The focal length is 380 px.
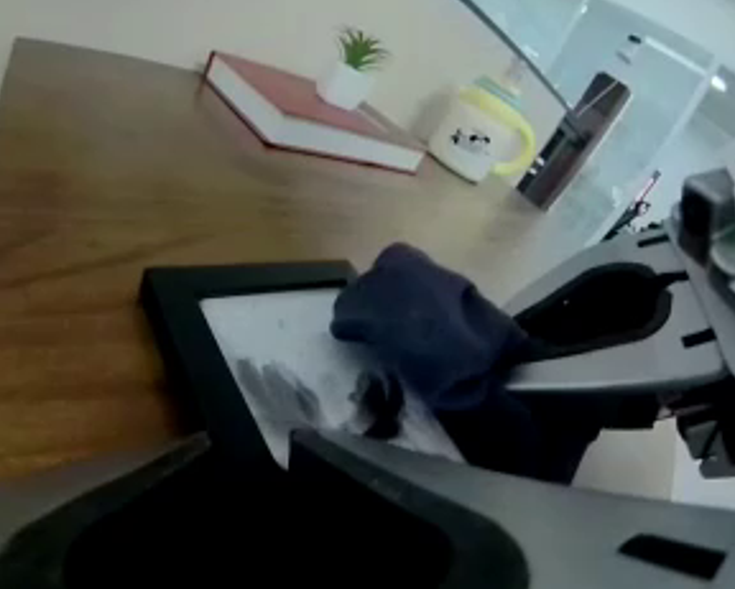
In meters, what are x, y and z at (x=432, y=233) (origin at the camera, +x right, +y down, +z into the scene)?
(0.062, -0.057, 0.370)

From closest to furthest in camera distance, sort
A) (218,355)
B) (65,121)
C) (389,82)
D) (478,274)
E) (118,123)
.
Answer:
(218,355), (65,121), (118,123), (478,274), (389,82)

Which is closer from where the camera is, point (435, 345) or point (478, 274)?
point (435, 345)

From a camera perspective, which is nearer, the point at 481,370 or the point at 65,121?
the point at 481,370

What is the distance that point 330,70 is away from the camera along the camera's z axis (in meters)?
0.39

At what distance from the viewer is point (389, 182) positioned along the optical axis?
1.373 feet

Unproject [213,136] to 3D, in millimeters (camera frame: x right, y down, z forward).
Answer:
(-118, -127, 271)

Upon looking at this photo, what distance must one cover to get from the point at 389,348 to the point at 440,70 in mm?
655

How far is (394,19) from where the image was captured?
1.650 ft

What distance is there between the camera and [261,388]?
12.7 centimetres

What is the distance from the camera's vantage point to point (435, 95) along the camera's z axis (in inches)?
26.94

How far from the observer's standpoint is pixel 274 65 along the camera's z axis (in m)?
0.44

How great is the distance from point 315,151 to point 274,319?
10.01 inches

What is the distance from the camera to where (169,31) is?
32.3cm

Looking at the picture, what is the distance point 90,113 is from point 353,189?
22.8cm

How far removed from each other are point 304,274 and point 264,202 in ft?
0.28

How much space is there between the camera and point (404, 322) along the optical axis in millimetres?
153

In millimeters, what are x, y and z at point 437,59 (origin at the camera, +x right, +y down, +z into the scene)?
(142, -401, 620)

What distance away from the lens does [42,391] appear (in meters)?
0.09

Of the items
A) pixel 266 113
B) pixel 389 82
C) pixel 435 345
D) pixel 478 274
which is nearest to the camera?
pixel 435 345

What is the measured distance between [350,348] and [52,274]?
127 mm

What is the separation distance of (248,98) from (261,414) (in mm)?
318

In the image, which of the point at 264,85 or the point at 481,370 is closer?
the point at 481,370
